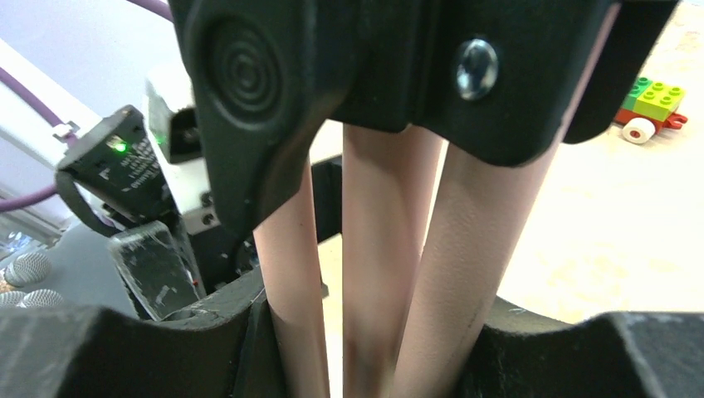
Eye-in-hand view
From where the picture was taken, the green wheeled brick at 656,104 is about 374 mm away.
Between the green wheeled brick at 656,104 and the spot at 339,215, the distance is 374 mm.
Taking the spot at 45,362 as the reference, the legs at 465,249 are farther away by 29 mm.
Out of the spot at 574,371 and the spot at 106,191, the one further from the camera is the spot at 106,191.
The nearer to the camera, of the spot at 375,309 and the spot at 339,215, is the spot at 375,309.
The scene depth at the spot at 297,329 is 88 mm.
The distance between the camera and the spot at 243,206 comes out to 60 mm.
